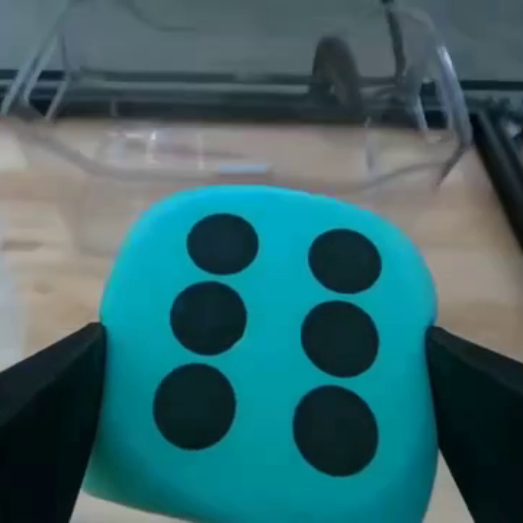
How far are the pincers' tips from the turquoise die at pixel x=268, y=350?
Answer:
1.0 cm.
